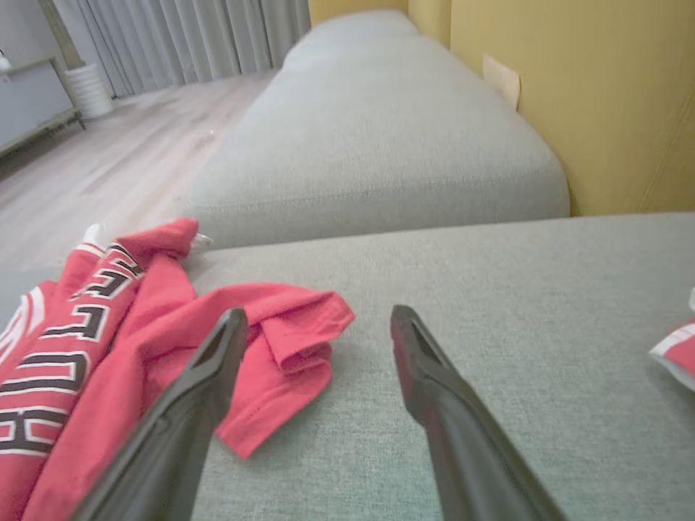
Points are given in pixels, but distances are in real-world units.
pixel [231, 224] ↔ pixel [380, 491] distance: 42.9 centimeters
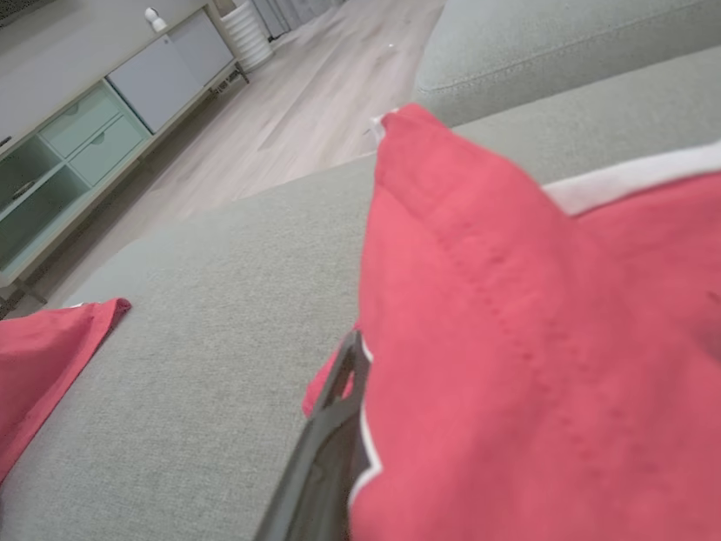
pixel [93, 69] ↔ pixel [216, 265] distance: 279.9 centimeters
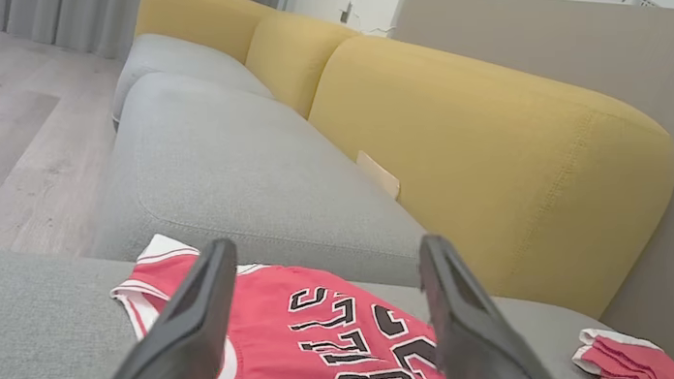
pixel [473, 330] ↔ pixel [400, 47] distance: 135.8 centimeters
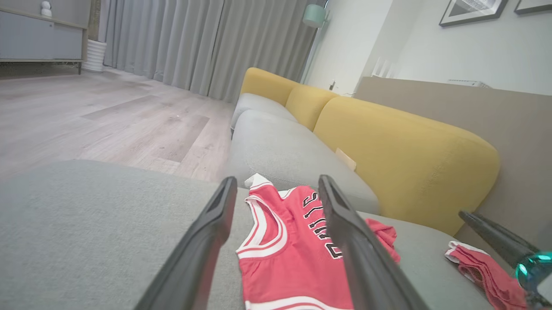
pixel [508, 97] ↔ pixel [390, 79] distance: 79.4 centimeters
